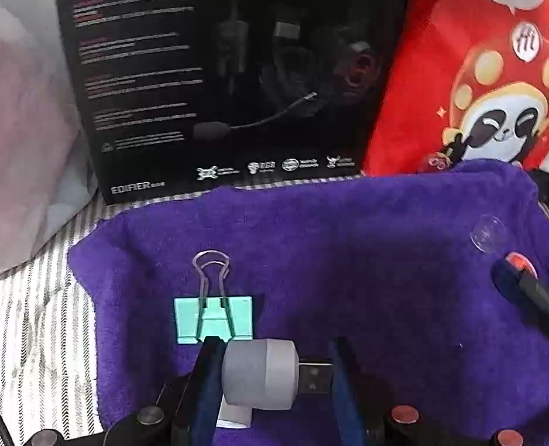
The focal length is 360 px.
### Which would the camera see as farther away: the teal binder clip at (213, 315) or the grey USB adapter at (261, 374)?
the teal binder clip

### Pick the farther one: the purple towel at (370, 258) or the white block at (236, 415).
the purple towel

### How much distance lies between the black headset box at (235, 24) and the spot at pixel (268, 256), point to point? Answer in cm.
14.3 cm

### Need depth of the spot at pixel (74, 61) from the camera. Answer in cm.
16.5 cm

### Report the depth value at the red panda bag at (504, 42). Answer in cm.
20.0 cm

### Does the camera see the spot at pixel (354, 422) from a shorter distance than the black headset box at (235, 24)? Return a boolean.
true

### How much distance lies between the purple towel at (370, 258) and the spot at pixel (74, 61), point to point? Answer in cm.
22.3 cm

